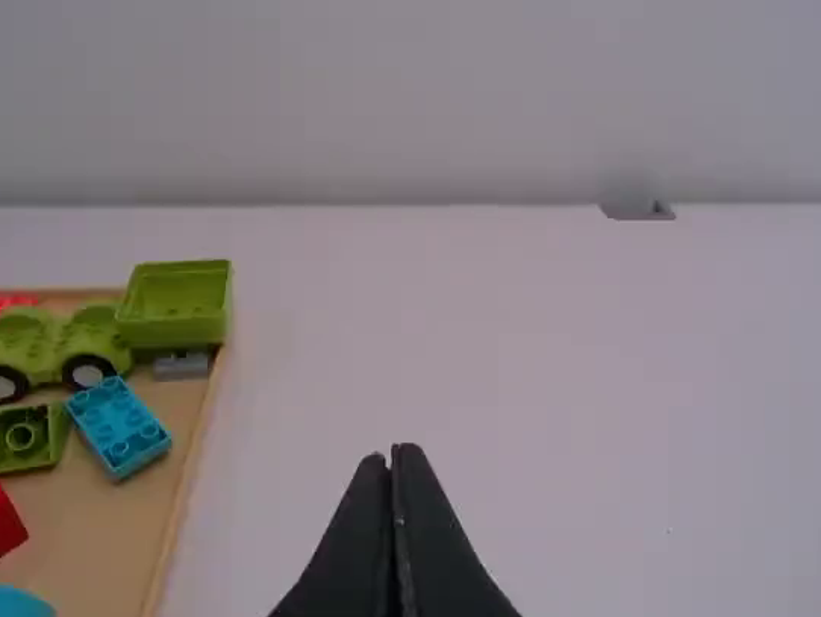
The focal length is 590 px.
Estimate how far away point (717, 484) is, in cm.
31.0
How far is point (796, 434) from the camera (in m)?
0.338
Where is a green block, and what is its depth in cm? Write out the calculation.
Pixel: (24, 434)
Edge pixels: (23, 404), (31, 469)
Size in pixels = √((31 − 23)² + (469 − 404)²) = 65 px
True size ≈ 3.3 cm
Distance from the camera = focal length × true size ÷ size in pixels = 590 × 3.3 ÷ 65 = 30.0 cm
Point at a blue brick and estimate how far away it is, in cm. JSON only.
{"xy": [115, 423], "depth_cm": 31.2}
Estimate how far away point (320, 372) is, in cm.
37.8
